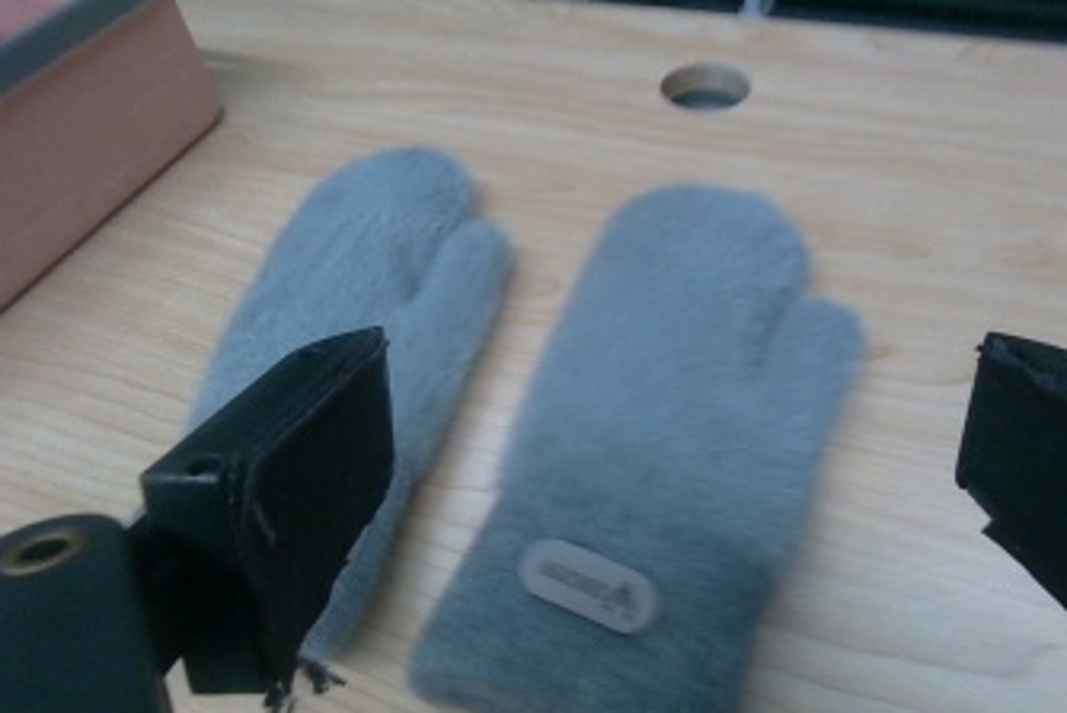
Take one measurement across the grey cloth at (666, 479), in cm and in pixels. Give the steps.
Physical size ~ 9.2 cm
Endpoints: (522, 417), (801, 537)
Apparent size = sqrt((801 - 522)**2 + (537 - 417)**2) = 304 px
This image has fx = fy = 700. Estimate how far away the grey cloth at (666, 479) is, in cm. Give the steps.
Distance from the camera = focal length * physical size / apparent size = 700 * 9.2 / 304 = 21.2 cm
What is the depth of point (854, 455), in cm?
23.3
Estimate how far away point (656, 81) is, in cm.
39.3
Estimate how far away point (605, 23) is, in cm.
44.0
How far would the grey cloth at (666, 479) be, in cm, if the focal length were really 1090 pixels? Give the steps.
Distance from the camera = focal length * physical size / apparent size = 1090 * 9.2 / 304 = 33.0 cm
